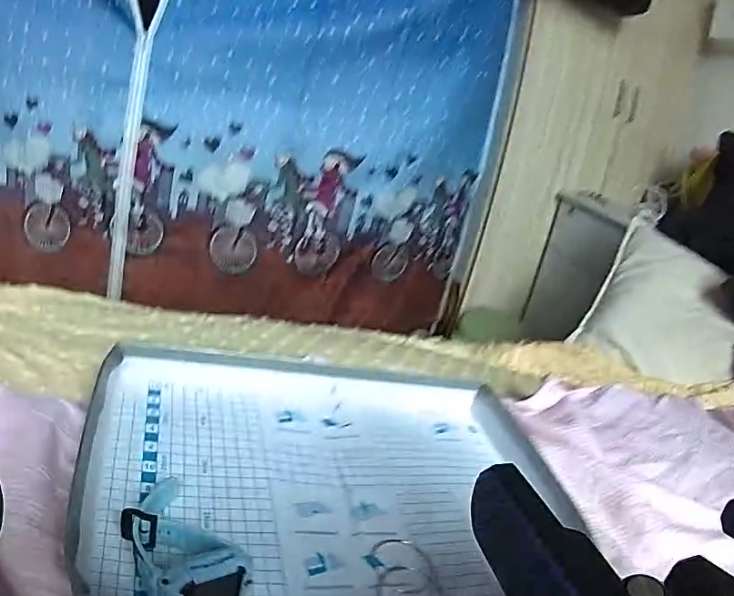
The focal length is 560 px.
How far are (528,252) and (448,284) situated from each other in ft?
0.821

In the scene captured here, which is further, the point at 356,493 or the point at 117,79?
the point at 117,79

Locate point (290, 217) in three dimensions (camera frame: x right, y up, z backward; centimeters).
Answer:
(-14.8, 16.0, -109.0)

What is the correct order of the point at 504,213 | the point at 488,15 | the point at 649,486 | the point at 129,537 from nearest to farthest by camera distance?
the point at 129,537
the point at 649,486
the point at 488,15
the point at 504,213

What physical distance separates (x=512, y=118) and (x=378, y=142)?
1.309ft

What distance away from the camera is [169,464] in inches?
14.05

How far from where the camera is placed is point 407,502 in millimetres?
399

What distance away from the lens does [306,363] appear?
48.0 centimetres

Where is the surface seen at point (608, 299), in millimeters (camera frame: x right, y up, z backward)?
(466, -2, -997)

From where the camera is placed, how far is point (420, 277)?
131.4 cm

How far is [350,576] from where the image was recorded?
321 mm

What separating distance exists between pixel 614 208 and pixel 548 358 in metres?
0.676

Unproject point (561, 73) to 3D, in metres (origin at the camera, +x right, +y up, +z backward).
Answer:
(0.513, 0.549, -1.267)

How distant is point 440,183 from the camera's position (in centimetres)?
122.1

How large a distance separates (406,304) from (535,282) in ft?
1.326

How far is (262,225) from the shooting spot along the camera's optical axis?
107.7 cm

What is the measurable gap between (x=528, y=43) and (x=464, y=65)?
24.3 cm

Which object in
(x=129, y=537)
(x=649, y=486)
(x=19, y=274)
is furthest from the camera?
(x=19, y=274)

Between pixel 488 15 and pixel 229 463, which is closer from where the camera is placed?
pixel 229 463

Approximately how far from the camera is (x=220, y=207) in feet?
3.379

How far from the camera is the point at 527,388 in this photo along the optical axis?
2.137ft

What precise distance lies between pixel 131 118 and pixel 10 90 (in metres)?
0.237
